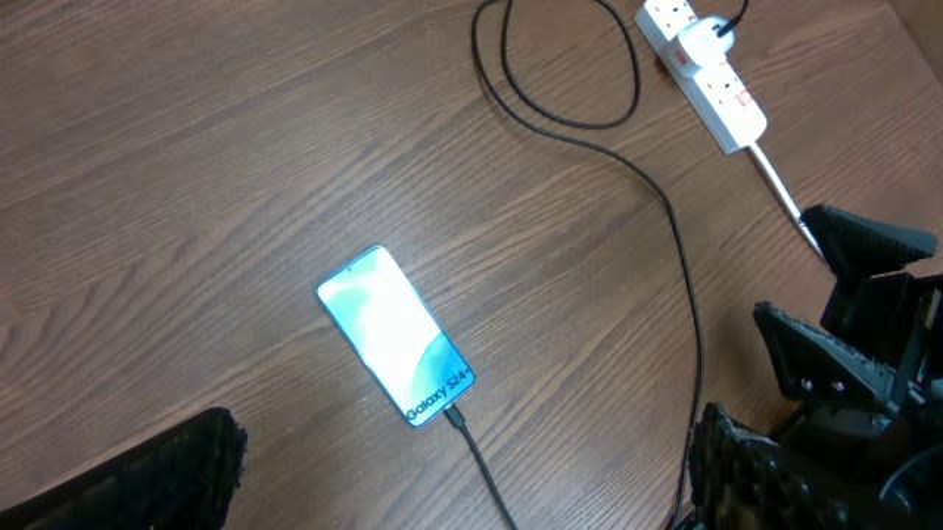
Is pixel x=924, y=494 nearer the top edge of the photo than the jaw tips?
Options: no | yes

no

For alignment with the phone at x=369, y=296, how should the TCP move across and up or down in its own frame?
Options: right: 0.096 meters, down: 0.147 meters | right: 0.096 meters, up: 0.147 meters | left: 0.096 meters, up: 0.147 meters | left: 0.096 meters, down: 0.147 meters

left: 0.096 meters, down: 0.147 meters

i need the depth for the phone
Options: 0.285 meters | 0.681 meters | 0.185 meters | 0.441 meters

0.441 meters

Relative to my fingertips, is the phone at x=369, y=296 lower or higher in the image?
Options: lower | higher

higher

